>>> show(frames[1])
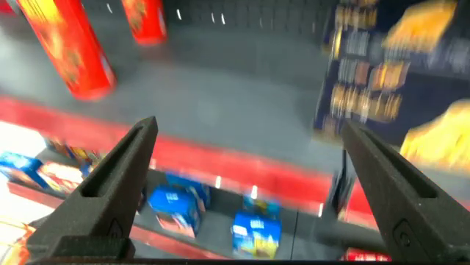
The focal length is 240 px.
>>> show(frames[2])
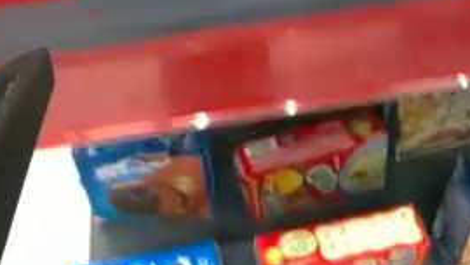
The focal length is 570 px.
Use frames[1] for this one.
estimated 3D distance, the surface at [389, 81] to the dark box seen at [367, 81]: 1.6 cm
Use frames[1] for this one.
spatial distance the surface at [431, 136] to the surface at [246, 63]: 27.0 cm
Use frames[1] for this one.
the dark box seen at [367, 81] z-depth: 20.5 cm
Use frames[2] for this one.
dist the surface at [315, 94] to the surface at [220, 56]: 4.6 cm
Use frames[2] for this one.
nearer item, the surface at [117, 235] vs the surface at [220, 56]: the surface at [220, 56]
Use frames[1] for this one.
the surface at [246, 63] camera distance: 40.1 cm
